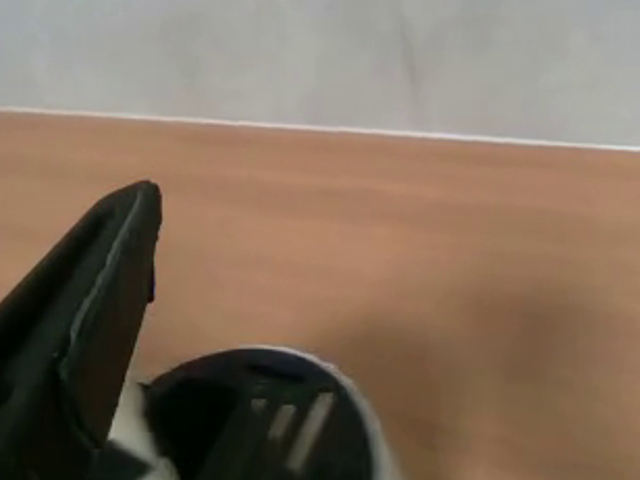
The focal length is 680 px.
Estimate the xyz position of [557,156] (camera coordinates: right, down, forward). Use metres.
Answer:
(0.238, -0.084, 0.661)

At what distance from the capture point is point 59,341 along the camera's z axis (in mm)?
84

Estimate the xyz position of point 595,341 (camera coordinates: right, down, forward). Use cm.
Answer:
(20.9, 7.7, 50.3)

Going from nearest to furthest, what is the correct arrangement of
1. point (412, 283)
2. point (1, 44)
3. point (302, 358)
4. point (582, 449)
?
1. point (302, 358)
2. point (582, 449)
3. point (412, 283)
4. point (1, 44)

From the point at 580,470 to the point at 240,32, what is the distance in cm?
55.3

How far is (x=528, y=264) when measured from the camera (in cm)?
57.4

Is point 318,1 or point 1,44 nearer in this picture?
point 318,1

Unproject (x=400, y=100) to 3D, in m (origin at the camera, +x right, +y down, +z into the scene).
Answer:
(0.086, -0.150, 0.720)

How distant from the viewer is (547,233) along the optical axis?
0.592 metres

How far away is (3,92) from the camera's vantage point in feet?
3.431

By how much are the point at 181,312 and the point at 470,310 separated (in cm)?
27.0

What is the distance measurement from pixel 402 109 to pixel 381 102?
0.024 m

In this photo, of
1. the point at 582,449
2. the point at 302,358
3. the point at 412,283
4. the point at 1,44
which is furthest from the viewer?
the point at 1,44

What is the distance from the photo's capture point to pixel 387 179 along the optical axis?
708 mm

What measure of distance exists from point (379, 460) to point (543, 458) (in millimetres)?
232

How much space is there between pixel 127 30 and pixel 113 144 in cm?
16.1

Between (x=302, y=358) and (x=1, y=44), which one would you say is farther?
(x=1, y=44)

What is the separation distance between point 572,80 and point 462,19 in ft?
0.384

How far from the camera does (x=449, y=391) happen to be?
0.509 metres

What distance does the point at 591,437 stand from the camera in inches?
17.85

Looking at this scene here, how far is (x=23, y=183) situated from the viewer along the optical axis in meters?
0.903

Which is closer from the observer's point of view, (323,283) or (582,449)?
(582,449)

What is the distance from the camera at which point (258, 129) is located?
0.845 m
